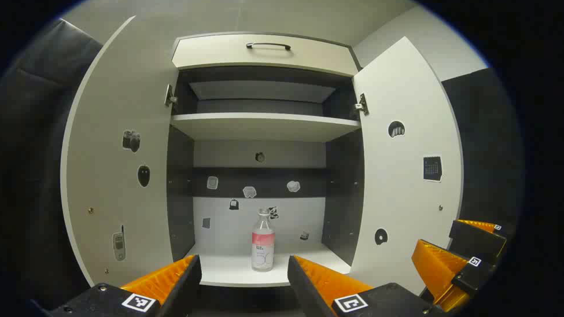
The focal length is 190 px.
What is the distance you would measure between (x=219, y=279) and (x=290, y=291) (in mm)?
295

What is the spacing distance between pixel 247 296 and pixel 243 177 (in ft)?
1.521

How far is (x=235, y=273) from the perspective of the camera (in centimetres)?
36.7

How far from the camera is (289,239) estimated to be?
0.603 m

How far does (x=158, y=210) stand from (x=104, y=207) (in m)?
0.160

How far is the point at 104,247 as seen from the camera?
0.116 m

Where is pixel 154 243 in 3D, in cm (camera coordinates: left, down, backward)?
(22.8, 17.5, -24.5)

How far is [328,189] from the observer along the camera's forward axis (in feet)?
2.077

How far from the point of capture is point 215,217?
570mm

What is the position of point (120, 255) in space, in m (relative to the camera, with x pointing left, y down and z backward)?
(0.210, 0.144, -0.140)

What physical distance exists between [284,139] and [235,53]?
1.175 feet

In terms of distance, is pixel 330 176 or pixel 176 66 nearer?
pixel 176 66

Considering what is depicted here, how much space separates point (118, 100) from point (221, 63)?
0.289 m

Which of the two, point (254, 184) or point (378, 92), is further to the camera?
point (254, 184)

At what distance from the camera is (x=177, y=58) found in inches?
14.33

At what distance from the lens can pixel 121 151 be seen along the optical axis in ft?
0.600

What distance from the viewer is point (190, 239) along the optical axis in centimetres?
48.9

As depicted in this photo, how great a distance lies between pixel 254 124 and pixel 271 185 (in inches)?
10.61

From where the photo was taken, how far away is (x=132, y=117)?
0.683ft

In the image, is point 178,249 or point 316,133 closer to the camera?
point 178,249

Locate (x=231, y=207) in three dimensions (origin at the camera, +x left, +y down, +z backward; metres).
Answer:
(0.169, 0.187, -0.586)
